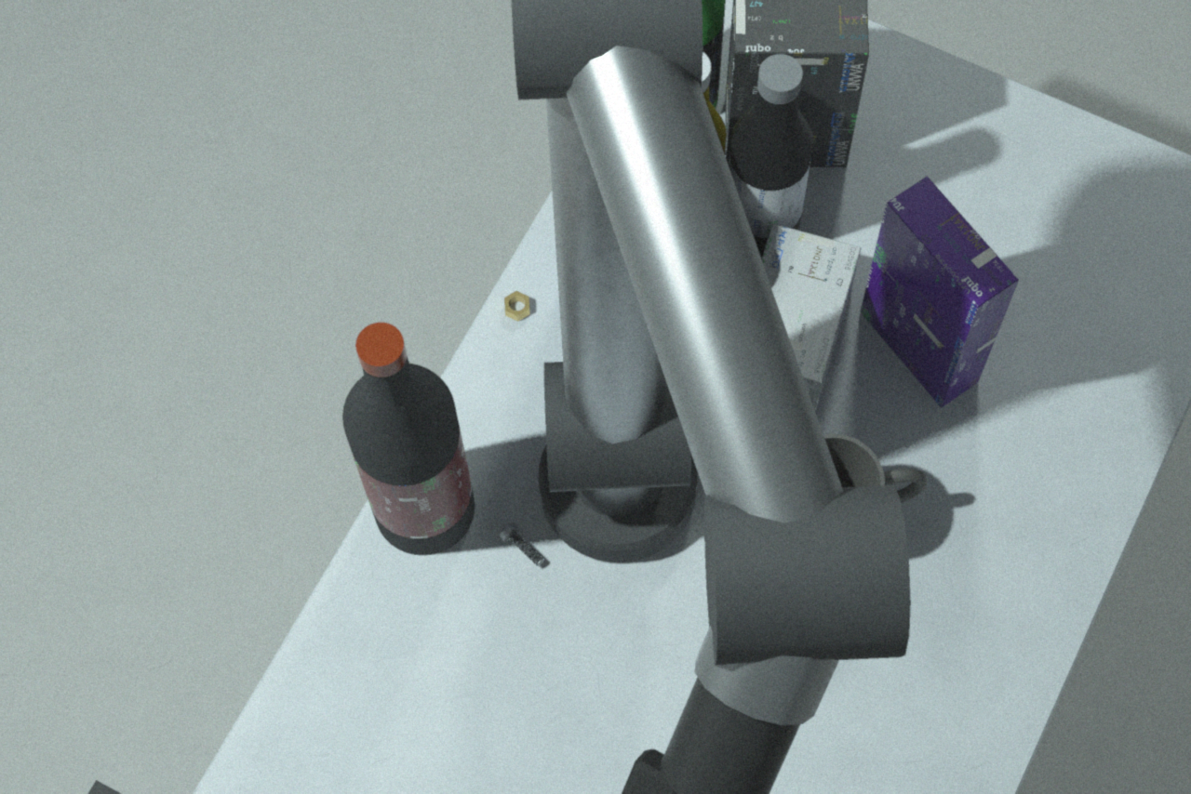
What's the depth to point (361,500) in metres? 2.44 meters
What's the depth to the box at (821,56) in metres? 1.51 meters
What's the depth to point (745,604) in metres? 1.03 meters
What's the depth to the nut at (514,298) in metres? 1.61 meters
